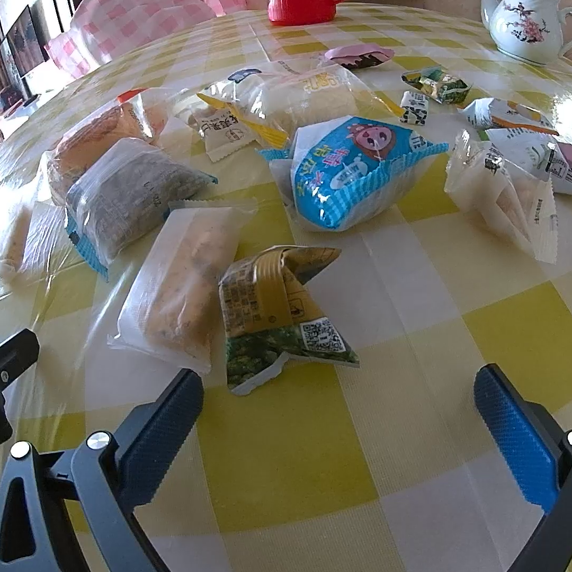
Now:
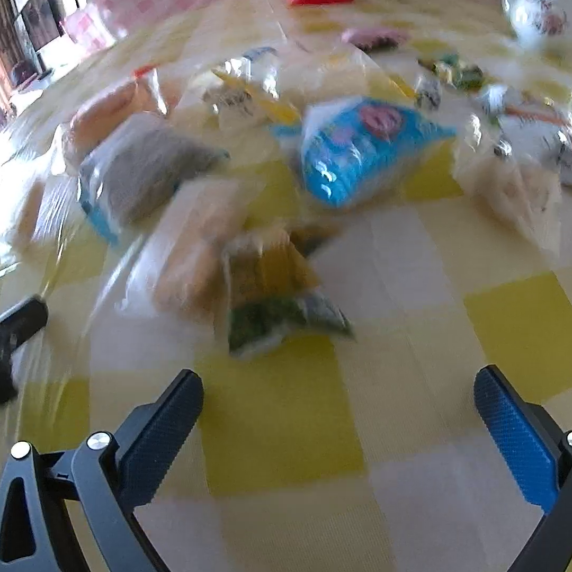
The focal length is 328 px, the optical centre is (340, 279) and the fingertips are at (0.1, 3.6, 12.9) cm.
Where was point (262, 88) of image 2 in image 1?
[249, 110]
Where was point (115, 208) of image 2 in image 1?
[103, 237]
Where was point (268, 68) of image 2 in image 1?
[254, 90]
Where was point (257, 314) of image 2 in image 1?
[255, 344]
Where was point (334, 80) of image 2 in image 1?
[321, 100]
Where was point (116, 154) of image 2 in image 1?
[103, 181]
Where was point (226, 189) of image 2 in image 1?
[217, 215]
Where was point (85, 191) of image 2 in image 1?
[72, 220]
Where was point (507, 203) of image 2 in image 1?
[502, 216]
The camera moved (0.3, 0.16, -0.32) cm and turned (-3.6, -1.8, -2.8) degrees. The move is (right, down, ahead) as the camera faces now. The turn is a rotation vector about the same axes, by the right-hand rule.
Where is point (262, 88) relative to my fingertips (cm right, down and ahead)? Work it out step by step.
Match in image 1: (249, 110)
Lens distortion: too large to triangulate
Estimated depth: about 15.6 cm
Right of the camera: about -4.3 cm
Down from the camera: about -10.7 cm
From the fingertips = (right, down, depth) - fingertips = (-4.3, -10.7, 15.6) - (0.1, 3.6, 12.9) = (-4.4, -14.3, 2.7) cm
Would the fingertips close on that exact spot? no
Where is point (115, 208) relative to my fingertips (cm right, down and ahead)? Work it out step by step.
Match in image 1: (103, 237)
Lens distortion: too large to triangulate
Estimated depth: about 14.5 cm
Right of the camera: about -12.3 cm
Down from the camera: about -3.9 cm
From the fingertips = (right, down, depth) - fingertips = (-12.3, -3.9, 14.5) - (0.1, 3.6, 12.9) = (-12.4, -7.5, 1.6) cm
Would the fingertips close on that exact spot? no
